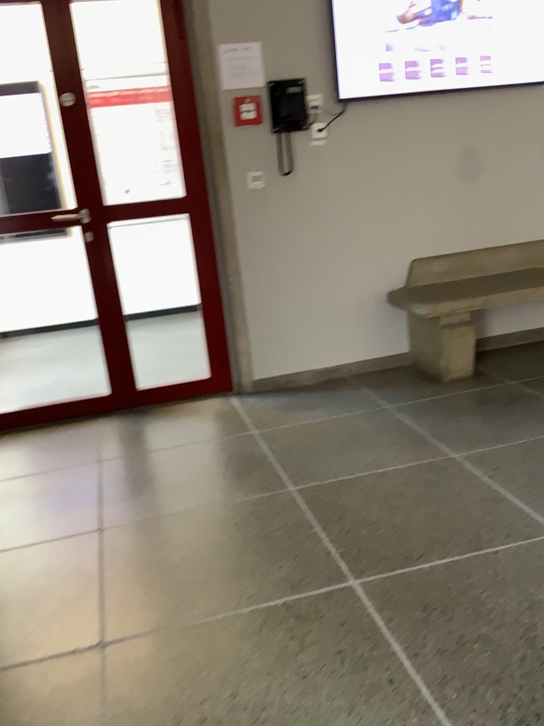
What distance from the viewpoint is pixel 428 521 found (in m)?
2.32

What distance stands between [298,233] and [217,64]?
94 cm

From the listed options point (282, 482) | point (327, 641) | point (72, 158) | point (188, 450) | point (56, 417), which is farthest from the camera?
point (56, 417)

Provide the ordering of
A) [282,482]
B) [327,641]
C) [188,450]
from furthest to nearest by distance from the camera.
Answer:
[188,450], [282,482], [327,641]

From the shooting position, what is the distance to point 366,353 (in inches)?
160

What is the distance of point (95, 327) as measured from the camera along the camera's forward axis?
3704 mm

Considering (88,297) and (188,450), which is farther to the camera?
(88,297)

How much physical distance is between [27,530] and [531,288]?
2.92 meters

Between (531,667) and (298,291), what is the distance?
8.45 ft

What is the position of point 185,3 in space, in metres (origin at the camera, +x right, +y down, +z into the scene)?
(-0.42, -1.75, 3.39)

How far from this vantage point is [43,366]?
374 cm

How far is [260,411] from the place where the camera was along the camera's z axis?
3597 millimetres

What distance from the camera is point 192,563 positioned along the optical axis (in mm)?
2208

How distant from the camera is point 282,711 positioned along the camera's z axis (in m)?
1.56

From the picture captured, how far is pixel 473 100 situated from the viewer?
3.85 meters

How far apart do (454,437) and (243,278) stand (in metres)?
1.47

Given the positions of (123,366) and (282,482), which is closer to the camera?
(282,482)

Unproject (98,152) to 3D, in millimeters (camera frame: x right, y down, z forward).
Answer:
(-878, -1064, 3521)

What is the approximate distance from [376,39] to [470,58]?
544 mm

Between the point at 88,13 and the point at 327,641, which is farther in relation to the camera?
the point at 88,13

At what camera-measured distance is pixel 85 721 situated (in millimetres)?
1602

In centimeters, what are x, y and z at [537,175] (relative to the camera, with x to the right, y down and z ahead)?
(156, -110, 405)

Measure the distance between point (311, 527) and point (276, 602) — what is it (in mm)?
416
